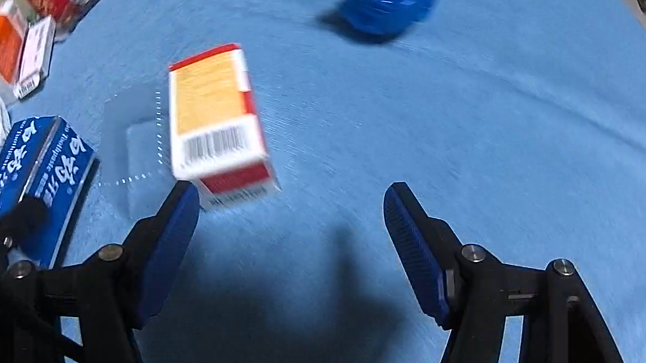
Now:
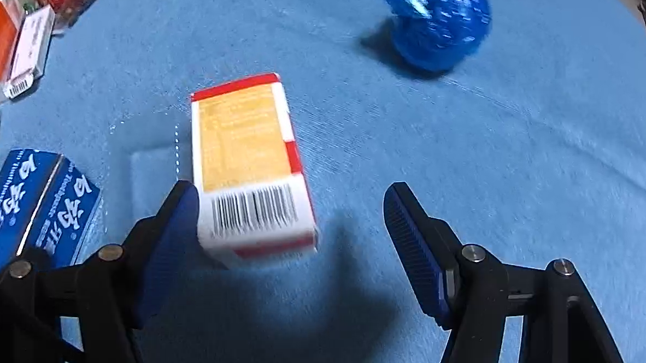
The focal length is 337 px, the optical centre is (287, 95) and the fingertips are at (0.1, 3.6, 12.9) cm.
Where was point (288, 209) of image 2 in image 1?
[243, 141]
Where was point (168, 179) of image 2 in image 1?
[155, 144]
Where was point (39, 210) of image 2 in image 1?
[38, 165]
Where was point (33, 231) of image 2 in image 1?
[33, 183]
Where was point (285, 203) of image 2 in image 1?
[240, 138]
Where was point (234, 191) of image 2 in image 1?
[201, 132]
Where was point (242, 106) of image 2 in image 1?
[209, 70]
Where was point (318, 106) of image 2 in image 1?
[281, 74]
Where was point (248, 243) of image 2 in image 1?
[212, 171]
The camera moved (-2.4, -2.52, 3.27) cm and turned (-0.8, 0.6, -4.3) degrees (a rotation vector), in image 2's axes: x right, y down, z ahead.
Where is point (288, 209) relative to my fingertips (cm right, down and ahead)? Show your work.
Same point in image 1: (243, 141)
Lens distortion: small
With the camera's turn undone = (243, 141) rotated by (0.8, -0.6, 4.3) degrees = (236, 133)
Shift in y = 133 - 209 = -76 px
Pixels from centre = 133 - 95 = 38 px
Depth = (focal length × move down - pixels from centre × move ahead) / shift = (337 × (-2.52) - 38 × 3.27) / (-76) = (-849.24 - 124.26) / (-76) = -973.5 / (-76) = 12.8 cm
Right of the camera ≈ 0.0 cm
Down from the camera ≈ 4.5 cm
Offset = (right, down, depth) - fingertips = (0.0, 4.5, 12.8) - (0.1, 3.6, 12.9) = (-0.1, 0.9, -0.1) cm
Between the fingers? yes
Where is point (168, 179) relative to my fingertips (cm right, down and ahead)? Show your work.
Same point in image 1: (155, 144)
Lens distortion: small
With the camera's turn undone = (155, 144) rotated by (0.8, -0.6, 4.3) degrees = (148, 129)
Shift in y = 129 - 179 = -50 px
Pixels from centre = 129 - 95 = 34 px
Depth = (focal length × move down - pixels from centre × move ahead) / shift = (337 × (-2.52) - 34 × 3.27) / (-50) = (-849.24 - 111.18) / (-50) = -960.42 / (-50) = 19.2 cm
Right of the camera ≈ -7.3 cm
Down from the camera ≈ 5.1 cm
Offset = (right, down, depth) - fingertips = (-7.3, 5.1, 19.2) - (0.1, 3.6, 12.9) = (-7.4, 1.5, 6.3) cm
Between the fingers? no
